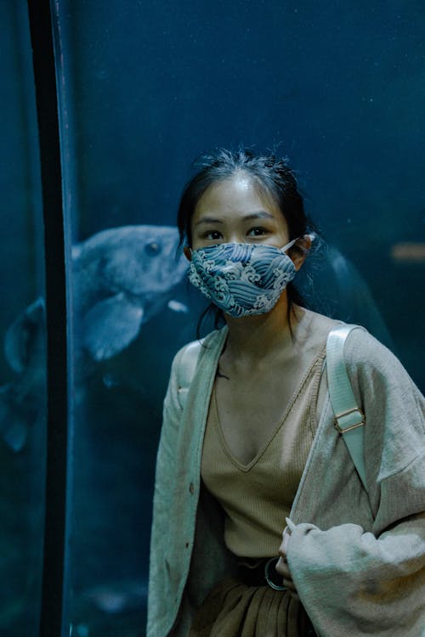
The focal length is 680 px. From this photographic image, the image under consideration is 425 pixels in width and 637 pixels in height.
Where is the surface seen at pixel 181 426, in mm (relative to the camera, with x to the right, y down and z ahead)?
(-92, 320, 2000)

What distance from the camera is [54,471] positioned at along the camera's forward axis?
2932 millimetres

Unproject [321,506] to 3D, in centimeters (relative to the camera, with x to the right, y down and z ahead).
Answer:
(27, 47, 168)

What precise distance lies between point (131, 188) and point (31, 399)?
1.02 metres

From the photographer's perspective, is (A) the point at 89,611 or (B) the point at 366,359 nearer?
(B) the point at 366,359

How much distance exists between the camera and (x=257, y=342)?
6.37ft

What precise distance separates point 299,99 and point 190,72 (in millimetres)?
462

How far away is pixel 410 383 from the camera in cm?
168

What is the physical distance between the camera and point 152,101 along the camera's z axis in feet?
8.95

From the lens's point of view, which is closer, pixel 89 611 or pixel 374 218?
pixel 374 218

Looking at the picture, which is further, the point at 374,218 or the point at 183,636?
the point at 374,218

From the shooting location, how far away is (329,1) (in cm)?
247

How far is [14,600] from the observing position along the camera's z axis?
2.99 metres

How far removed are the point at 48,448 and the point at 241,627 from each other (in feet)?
4.66

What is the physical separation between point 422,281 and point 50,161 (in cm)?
159

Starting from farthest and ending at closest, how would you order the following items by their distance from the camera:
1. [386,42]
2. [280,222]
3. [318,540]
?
[386,42] > [280,222] > [318,540]

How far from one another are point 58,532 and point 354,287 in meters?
1.64

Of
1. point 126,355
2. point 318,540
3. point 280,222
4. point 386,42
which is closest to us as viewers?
point 318,540

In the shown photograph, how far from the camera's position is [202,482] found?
195 cm

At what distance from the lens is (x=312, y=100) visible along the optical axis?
98.5 inches

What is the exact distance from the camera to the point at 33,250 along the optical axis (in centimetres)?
294

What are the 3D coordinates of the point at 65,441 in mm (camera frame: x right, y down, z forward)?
(-637, 531, 2926)

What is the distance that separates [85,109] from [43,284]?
761 mm
